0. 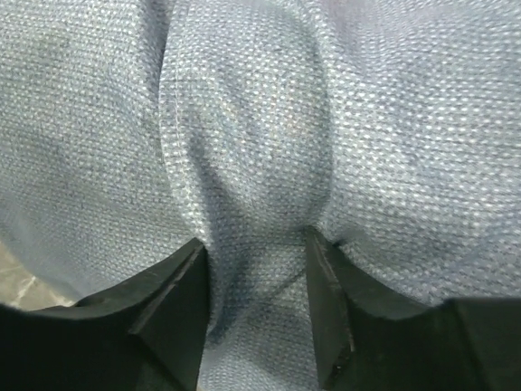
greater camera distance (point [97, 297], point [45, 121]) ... Point [45, 121].
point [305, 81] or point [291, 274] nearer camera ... Point [305, 81].
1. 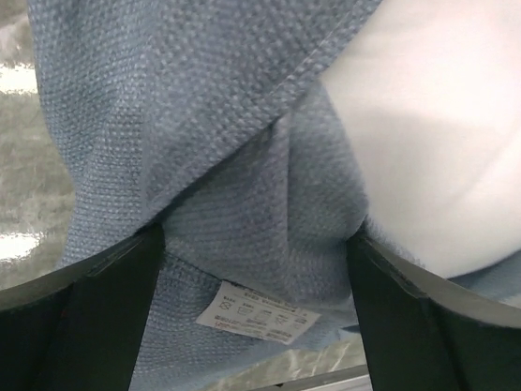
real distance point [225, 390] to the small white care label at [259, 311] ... 19 centimeters.
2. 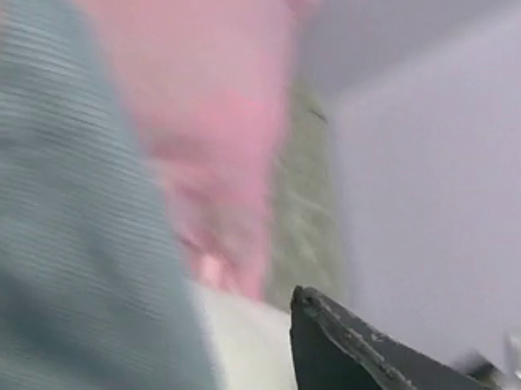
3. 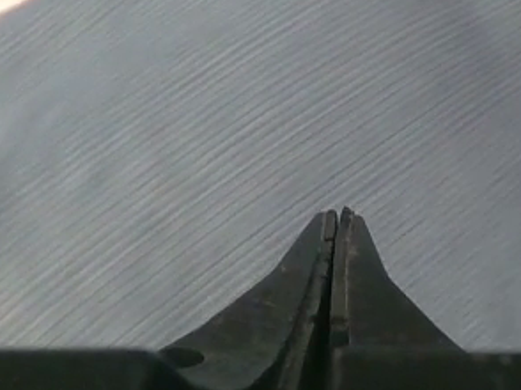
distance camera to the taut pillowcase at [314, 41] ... 24 centimeters.
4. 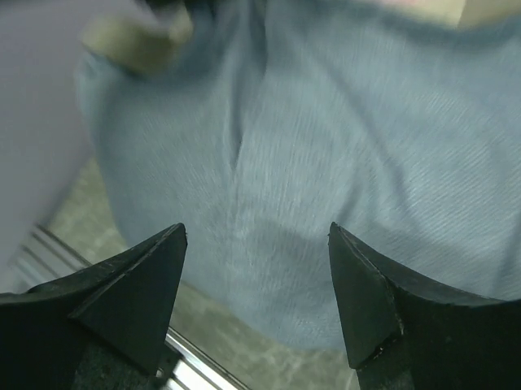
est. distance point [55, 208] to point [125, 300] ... 64 centimeters.
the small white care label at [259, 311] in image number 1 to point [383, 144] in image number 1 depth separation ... 4 centimeters.
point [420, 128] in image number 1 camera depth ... 13 centimeters.
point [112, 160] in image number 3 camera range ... 24 centimeters.
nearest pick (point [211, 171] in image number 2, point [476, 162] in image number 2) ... Point [211, 171] in image number 2.
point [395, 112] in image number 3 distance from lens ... 24 centimeters.
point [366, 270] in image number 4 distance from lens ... 9 centimeters.
